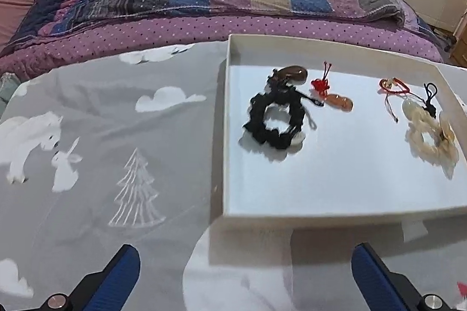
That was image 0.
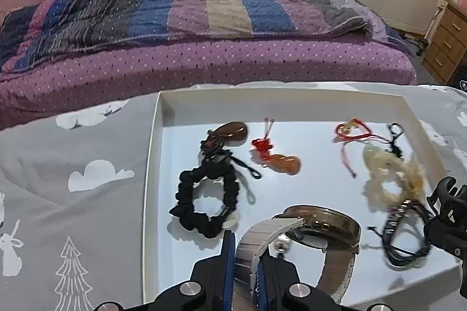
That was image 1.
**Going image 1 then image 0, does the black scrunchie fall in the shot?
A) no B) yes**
A

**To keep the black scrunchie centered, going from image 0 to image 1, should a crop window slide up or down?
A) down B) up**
A

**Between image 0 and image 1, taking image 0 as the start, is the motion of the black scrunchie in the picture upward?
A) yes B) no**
B

